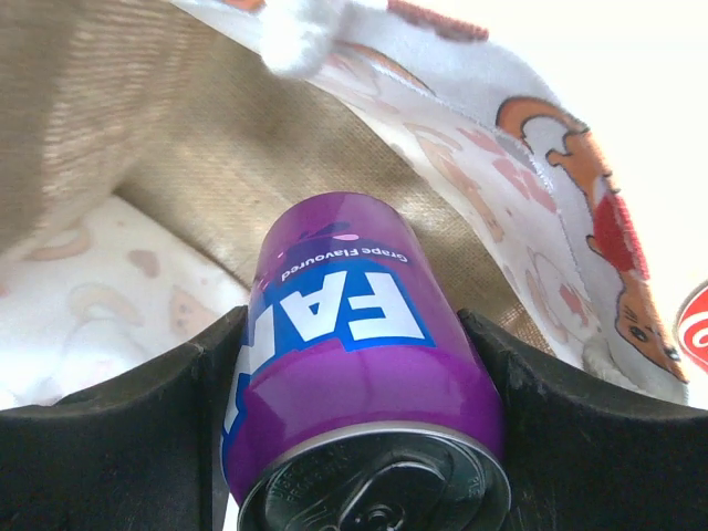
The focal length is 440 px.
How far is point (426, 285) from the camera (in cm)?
11.4
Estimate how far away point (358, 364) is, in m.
0.09
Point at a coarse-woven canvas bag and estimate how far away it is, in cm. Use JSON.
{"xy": [212, 148], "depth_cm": 21.6}
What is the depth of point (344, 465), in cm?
8.1
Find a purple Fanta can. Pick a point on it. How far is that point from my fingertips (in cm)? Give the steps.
Where the fingertips would meet: pixel (357, 317), depth ≈ 15.0 cm
Purple Fanta can: pixel (365, 426), depth ≈ 7.7 cm
Forward = object depth - fingertip depth = 7.7 - 15.0 = -7.3 cm
Right of the fingertips ≈ 0.2 cm
Down from the fingertips ≈ 1.2 cm
Total distance = sqrt(forward^2 + right^2 + down^2) = sqrt((-7.3)^2 + 0.2^2 + 1.2^2) = 7.4 cm
